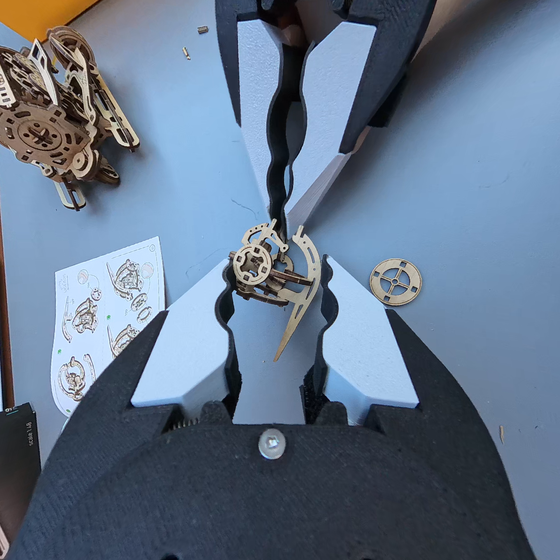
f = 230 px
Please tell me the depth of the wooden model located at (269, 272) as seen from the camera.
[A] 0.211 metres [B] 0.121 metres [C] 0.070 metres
B
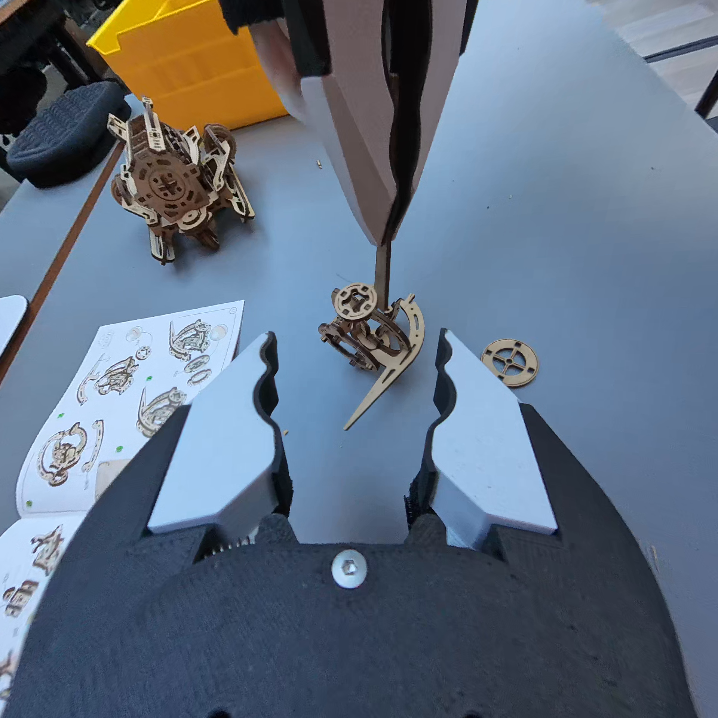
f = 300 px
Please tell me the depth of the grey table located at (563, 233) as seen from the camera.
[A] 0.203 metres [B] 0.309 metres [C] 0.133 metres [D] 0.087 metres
A
